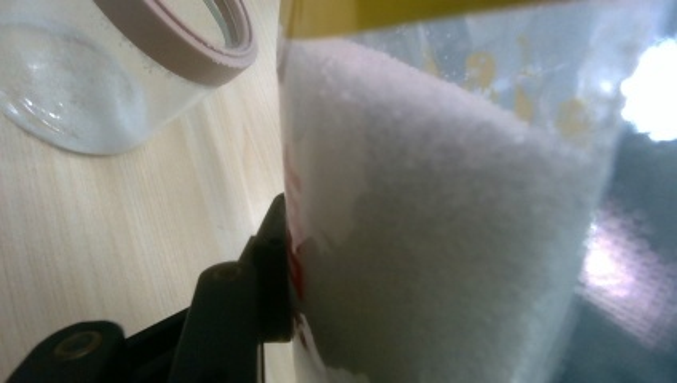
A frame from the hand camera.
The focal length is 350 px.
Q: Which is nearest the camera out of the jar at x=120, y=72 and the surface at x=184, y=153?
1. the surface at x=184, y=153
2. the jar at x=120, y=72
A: 2. the jar at x=120, y=72
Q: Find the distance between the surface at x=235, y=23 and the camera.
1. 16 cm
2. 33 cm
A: 1. 16 cm
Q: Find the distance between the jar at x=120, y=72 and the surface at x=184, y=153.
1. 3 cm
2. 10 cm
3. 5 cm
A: 2. 10 cm
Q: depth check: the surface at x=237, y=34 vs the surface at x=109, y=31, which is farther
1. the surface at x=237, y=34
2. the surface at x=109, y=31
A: 1. the surface at x=237, y=34
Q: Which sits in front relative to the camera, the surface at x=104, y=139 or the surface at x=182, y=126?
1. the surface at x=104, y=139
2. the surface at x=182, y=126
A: 1. the surface at x=104, y=139
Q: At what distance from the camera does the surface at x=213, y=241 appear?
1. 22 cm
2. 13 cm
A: 1. 22 cm
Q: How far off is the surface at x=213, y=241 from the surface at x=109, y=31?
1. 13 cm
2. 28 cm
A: 1. 13 cm
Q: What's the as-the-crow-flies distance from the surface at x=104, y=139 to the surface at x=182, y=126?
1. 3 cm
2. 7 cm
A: 2. 7 cm
